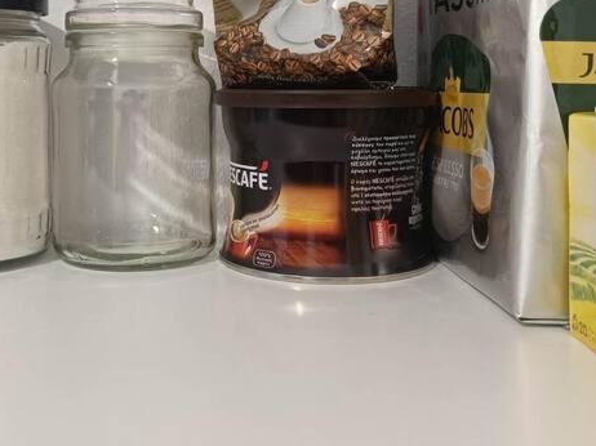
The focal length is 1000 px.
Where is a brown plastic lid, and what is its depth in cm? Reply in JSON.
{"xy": [328, 98], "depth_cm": 41.6}
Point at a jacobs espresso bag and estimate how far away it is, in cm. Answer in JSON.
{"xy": [566, 52], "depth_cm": 36.3}
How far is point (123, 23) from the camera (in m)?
0.472
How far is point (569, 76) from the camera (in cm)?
36.3
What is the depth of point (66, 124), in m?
0.490
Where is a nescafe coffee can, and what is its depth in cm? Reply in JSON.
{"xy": [328, 182], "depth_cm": 42.2}
